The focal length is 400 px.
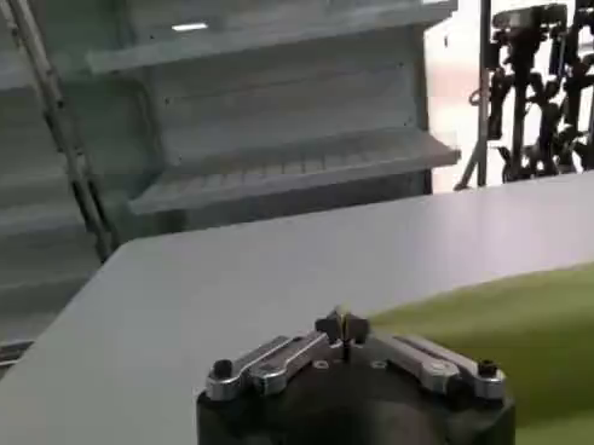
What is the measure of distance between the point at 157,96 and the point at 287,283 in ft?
3.616

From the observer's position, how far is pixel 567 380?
0.246 metres

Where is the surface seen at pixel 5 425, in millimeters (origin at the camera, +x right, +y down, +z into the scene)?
(-241, 168, 340)

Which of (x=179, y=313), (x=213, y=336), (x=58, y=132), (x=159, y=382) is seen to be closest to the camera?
(x=159, y=382)

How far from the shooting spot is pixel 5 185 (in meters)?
1.361

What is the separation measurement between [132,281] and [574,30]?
1.280 meters

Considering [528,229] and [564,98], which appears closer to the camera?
[528,229]

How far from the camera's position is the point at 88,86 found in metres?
1.017

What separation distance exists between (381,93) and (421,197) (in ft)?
2.657

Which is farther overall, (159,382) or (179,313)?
(179,313)

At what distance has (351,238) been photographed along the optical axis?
0.544m

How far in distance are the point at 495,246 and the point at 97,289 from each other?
1.664 feet

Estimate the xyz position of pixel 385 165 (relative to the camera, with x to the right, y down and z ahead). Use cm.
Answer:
(24.0, -15.5, 106.9)

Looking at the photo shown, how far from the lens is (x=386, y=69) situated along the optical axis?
4.314ft

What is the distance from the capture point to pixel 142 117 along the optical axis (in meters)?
1.312

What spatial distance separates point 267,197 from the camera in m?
1.431

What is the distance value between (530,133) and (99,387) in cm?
138.4

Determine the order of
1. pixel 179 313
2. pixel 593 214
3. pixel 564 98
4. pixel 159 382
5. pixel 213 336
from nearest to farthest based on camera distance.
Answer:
pixel 159 382, pixel 213 336, pixel 179 313, pixel 593 214, pixel 564 98

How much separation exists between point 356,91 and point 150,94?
2.228ft

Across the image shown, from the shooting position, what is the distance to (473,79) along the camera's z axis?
135.7 cm

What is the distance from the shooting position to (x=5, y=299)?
156.2 centimetres

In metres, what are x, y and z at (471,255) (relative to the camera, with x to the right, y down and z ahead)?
(0.203, 0.039, 0.453)

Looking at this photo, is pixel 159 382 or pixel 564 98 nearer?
pixel 159 382
